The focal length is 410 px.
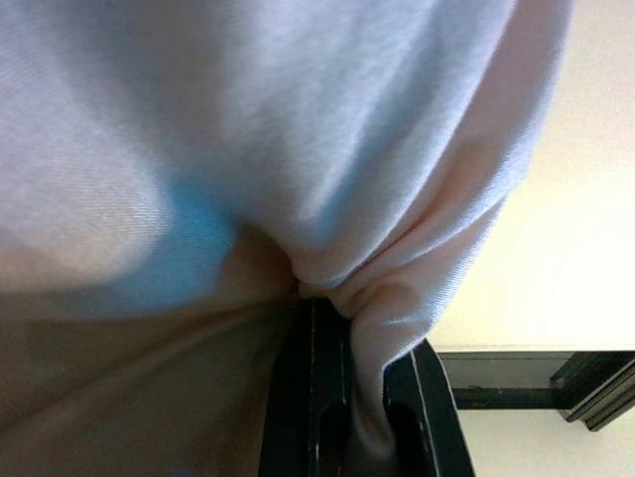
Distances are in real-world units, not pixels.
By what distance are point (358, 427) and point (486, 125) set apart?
0.054 meters

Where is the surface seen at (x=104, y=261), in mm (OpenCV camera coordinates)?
(-35, 4, 65)

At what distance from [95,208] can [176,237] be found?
0.013 m

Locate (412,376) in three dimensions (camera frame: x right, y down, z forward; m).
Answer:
(0.016, 0.024, 0.069)

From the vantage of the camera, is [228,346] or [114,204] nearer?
[114,204]

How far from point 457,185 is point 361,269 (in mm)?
21

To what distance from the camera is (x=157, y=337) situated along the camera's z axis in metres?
0.086

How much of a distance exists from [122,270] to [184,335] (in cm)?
2.5

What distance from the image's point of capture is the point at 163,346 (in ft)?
0.286

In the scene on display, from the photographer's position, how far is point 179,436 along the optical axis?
89 millimetres

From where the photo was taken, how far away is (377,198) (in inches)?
2.51

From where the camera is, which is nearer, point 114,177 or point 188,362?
point 114,177

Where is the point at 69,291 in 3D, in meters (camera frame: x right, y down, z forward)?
(-0.044, 0.009, 0.070)

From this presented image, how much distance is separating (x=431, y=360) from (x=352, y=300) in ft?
0.056

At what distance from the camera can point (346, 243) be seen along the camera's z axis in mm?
67

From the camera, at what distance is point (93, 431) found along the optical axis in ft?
0.295

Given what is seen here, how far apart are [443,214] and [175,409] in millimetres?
71

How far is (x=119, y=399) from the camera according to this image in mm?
90

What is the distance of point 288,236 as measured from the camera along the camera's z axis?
0.227 feet

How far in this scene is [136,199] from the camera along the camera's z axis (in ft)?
0.204

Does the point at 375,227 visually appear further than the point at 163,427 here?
No
